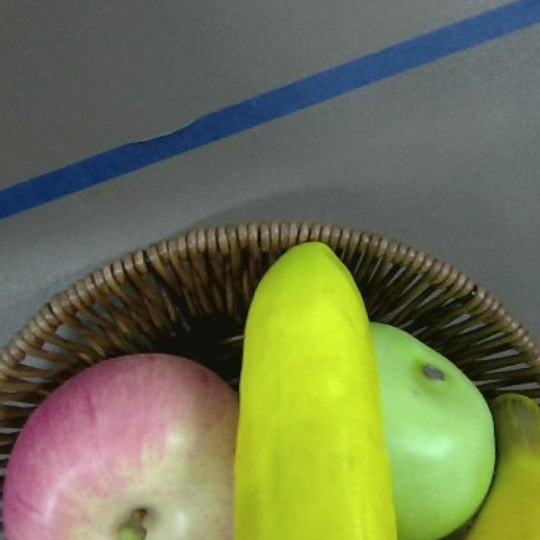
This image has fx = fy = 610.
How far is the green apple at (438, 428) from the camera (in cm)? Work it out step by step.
Real size ≈ 5.8 cm
Edges: (428, 347), (453, 533)
Size in pixels = √((453 − 428)² + (533 − 347)²) = 188 px
Depth = focal length × real size ÷ size in pixels = 610 × 5.8 ÷ 188 = 18.8 cm
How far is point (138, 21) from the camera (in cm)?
21.8
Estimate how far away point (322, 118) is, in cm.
22.9
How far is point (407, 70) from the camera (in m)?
0.23
